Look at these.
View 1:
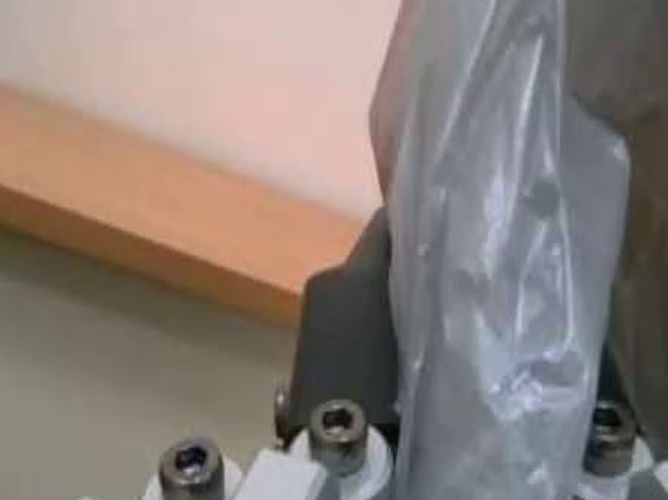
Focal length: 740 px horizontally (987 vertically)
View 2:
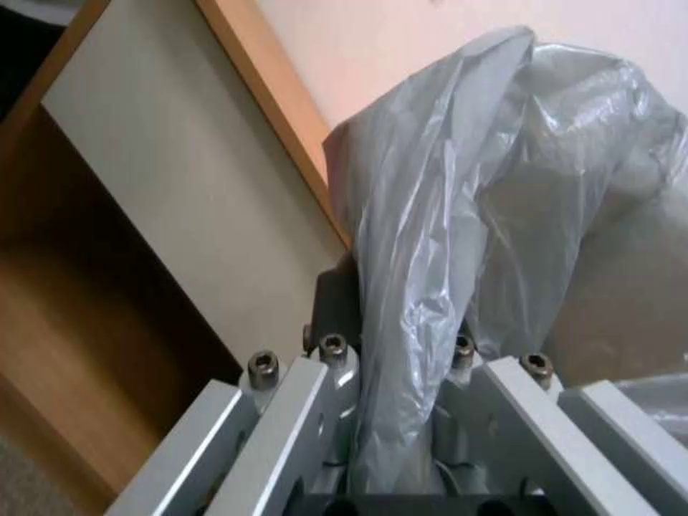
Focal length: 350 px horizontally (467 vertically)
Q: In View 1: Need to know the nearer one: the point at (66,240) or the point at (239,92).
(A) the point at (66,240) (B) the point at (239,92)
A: (A) the point at (66,240)
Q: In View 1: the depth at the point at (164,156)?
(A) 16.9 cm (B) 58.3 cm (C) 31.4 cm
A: (B) 58.3 cm
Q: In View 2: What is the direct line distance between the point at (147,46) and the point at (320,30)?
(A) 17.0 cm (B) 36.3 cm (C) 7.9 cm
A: (B) 36.3 cm
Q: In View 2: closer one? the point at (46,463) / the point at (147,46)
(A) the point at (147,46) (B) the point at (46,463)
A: (A) the point at (147,46)
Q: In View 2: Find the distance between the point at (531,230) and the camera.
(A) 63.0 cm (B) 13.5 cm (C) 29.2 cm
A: (B) 13.5 cm
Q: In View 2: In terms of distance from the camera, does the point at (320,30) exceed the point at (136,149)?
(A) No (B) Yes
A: (B) Yes
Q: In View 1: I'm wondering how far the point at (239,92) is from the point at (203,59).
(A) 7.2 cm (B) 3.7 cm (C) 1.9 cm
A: (B) 3.7 cm
